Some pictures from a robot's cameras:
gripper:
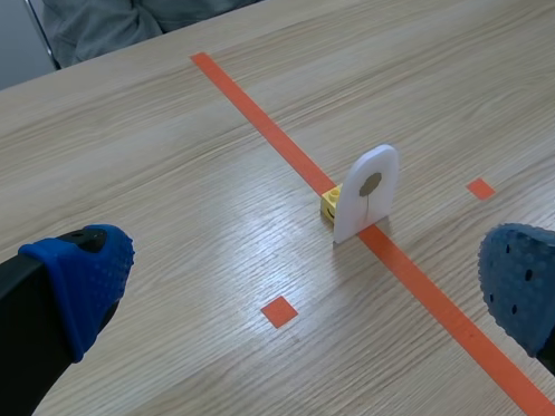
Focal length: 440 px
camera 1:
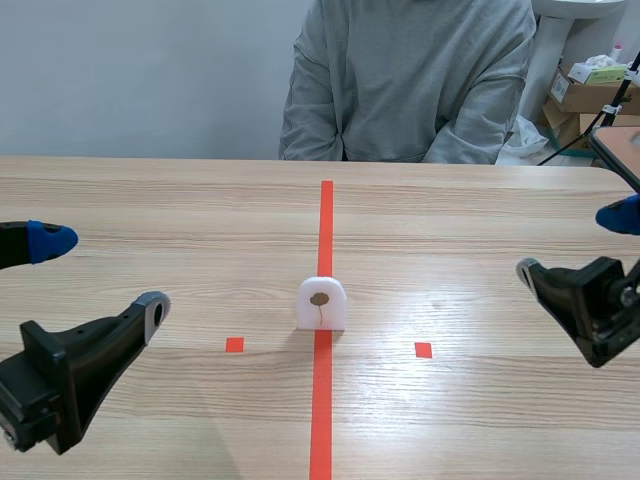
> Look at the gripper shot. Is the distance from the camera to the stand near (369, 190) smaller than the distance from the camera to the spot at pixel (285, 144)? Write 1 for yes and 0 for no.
1
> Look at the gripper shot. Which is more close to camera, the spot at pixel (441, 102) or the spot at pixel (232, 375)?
The spot at pixel (232, 375).
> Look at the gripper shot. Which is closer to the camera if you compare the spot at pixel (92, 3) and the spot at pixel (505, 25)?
Pretty sure it's the spot at pixel (505, 25).
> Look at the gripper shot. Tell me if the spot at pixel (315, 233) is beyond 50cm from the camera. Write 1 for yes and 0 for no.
0
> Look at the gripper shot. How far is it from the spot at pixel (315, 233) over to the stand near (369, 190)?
Close to 6.4cm.
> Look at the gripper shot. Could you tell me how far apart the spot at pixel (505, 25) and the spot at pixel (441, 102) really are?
~19.1cm
